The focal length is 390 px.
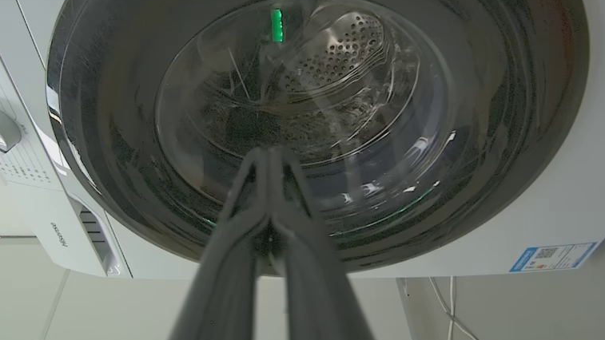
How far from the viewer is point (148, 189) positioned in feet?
1.386

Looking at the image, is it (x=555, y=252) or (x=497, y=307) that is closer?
(x=555, y=252)

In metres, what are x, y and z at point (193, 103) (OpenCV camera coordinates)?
(-0.115, -0.070, 0.404)

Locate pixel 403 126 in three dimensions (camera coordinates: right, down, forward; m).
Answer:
(0.113, -0.050, 0.454)

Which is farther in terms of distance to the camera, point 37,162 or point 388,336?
point 388,336

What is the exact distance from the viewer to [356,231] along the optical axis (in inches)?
20.33

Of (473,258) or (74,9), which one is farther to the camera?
(473,258)

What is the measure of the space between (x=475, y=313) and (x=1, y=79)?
3.521ft

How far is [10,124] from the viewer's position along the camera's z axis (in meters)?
0.413

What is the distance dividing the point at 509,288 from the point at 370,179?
564 millimetres

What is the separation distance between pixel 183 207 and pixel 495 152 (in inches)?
13.43

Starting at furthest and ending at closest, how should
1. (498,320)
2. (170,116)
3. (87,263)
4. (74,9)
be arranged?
(498,320) > (87,263) > (170,116) > (74,9)

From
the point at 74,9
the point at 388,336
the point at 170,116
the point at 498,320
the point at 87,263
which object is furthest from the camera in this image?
the point at 388,336

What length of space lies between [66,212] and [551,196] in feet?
2.047

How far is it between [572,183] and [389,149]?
0.762 feet

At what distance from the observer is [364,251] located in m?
0.521

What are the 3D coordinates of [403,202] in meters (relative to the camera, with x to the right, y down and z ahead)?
(0.119, 0.037, 0.488)

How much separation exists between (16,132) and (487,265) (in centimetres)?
65.6

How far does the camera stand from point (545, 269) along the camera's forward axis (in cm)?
64.9

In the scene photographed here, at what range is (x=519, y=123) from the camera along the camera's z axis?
38.3 centimetres

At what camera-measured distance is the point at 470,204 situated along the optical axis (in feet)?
1.513

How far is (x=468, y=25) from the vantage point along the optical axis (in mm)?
315

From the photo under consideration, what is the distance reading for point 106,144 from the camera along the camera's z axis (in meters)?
0.366
